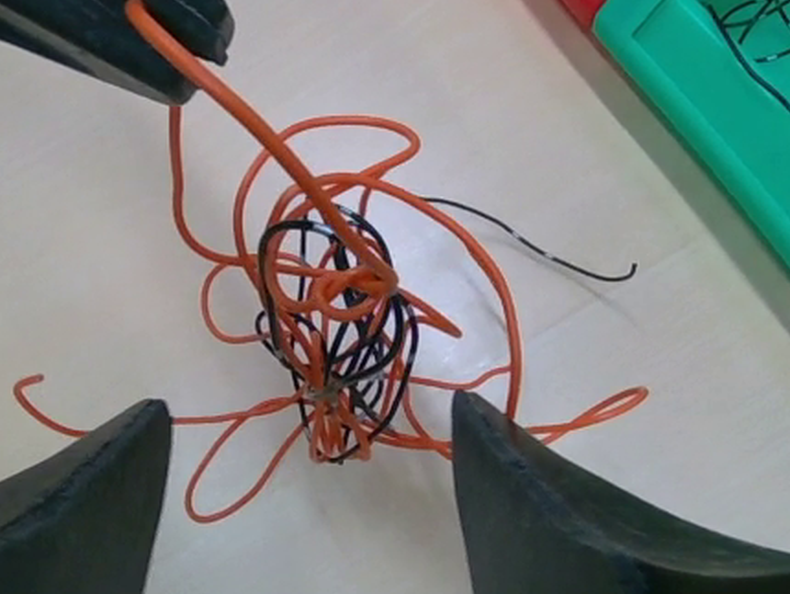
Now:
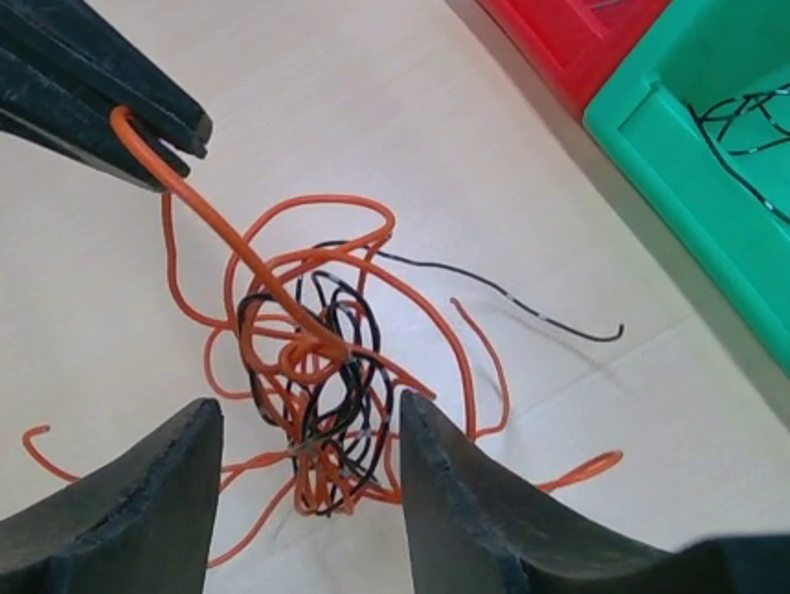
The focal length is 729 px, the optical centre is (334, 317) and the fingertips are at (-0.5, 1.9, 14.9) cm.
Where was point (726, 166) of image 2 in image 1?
[751, 72]
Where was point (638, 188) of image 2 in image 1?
[652, 100]
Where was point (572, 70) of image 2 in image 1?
out of view
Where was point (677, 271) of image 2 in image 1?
[688, 189]
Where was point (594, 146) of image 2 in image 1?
[602, 56]
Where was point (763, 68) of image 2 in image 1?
out of view
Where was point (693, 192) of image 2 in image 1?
[714, 101]
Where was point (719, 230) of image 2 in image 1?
[740, 142]
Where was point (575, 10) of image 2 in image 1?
out of view
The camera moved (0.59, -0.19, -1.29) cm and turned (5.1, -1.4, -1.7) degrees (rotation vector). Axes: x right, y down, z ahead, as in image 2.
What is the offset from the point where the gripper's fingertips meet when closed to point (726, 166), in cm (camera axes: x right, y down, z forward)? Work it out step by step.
Match in image 1: (751, 72)
Lens distortion: small
Without the rotation = (751, 72) rotated by (-5.1, 1.4, 1.7) degrees = (770, 152)
Shift in x = 770 - 726 = 44 px
Pixels from centre = 770 - 334 = 436 px
Depth = (focal length * move right - pixels from centre * move ahead) / shift = (729 * 0.59 - 436 * (-1.29)) / 44 = (430.11 - (-562.44)) / 44 = 992.55 / 44 = 22.6 cm
Right of the camera: about 12.4 cm
Down from the camera: about -4.7 cm
From the fingertips = (right, down, depth) - fingertips = (12.4, -4.7, 22.6) - (-0.5, 1.9, 14.9) = (12.9, -6.6, 7.7) cm
Is that point where the fingertips would close? no
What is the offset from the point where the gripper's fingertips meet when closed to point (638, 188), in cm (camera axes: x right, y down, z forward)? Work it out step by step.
Match in image 1: (652, 100)
Lens distortion: small
Without the rotation = (652, 100) rotated by (-5.1, 1.4, 1.7) degrees = (672, 177)
Shift in x = 672 - 638 = 34 px
Pixels from centre = 672 - 334 = 338 px
Depth = (focal length * move right - pixels from centre * move ahead) / shift = (729 * 0.59 - 338 * (-1.29)) / 34 = (430.11 - (-436.02)) / 34 = 866.13 / 34 = 25.5 cm
Right of the camera = (x - centre x) * depth / focal length = (638 - 334) * 25.5 / 729 = 10.6 cm
Down from the camera = (y - centre y) * depth / focal length = (188 - 317) * 25.5 / 729 = -4.5 cm
From the fingertips = (right, down, depth) - fingertips = (10.6, -4.5, 25.5) - (-0.5, 1.9, 14.9) = (11.1, -6.4, 10.6) cm
Is that point where the fingertips would close? no
